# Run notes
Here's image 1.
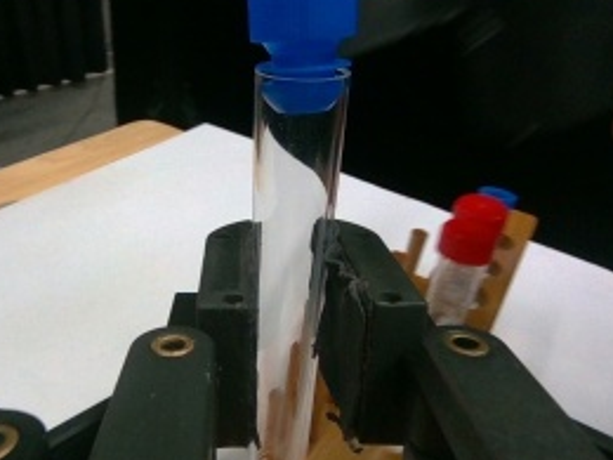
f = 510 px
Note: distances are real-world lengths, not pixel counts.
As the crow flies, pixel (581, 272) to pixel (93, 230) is 16in.
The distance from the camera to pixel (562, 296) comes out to 16in.
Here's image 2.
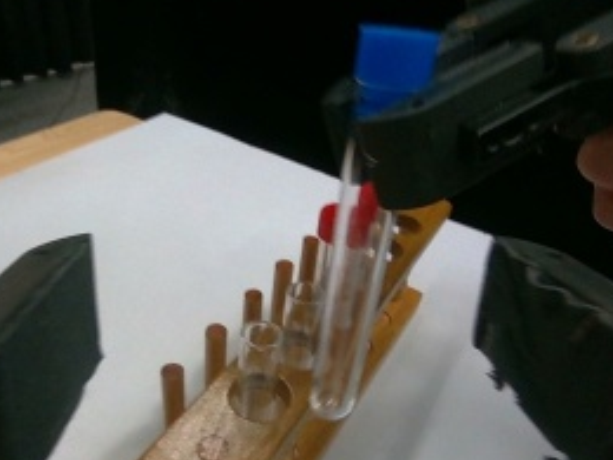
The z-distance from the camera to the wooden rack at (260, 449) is 7in.
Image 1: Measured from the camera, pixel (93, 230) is 15in away.
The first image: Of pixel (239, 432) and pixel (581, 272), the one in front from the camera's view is pixel (239, 432).
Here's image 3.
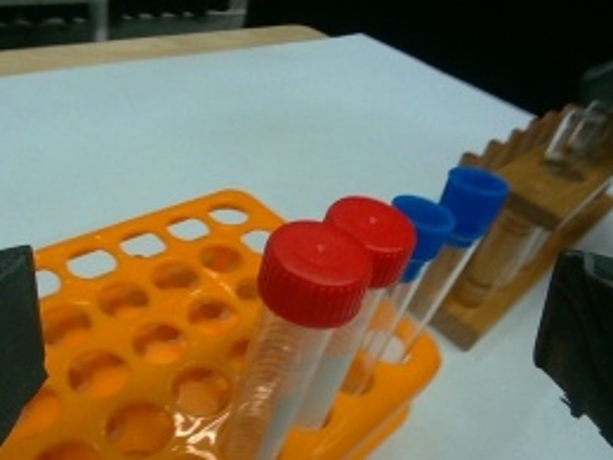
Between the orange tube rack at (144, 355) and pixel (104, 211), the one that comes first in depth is the orange tube rack at (144, 355).
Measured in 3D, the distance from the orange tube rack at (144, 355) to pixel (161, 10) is 98in.
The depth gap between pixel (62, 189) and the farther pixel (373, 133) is 7in.
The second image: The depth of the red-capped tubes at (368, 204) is 5in.
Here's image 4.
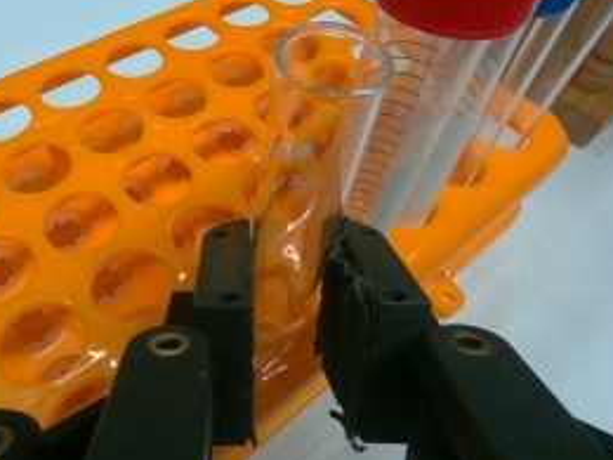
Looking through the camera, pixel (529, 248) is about 8in away.
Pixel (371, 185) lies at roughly 3in from the camera.
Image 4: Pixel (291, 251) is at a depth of 3in.
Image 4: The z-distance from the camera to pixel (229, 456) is 4in.
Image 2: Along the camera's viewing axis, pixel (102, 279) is 14in out.
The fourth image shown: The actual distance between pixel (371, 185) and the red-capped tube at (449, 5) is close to 1in.
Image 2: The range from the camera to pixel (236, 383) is 7in.
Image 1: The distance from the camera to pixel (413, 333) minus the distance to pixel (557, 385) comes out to -10in.
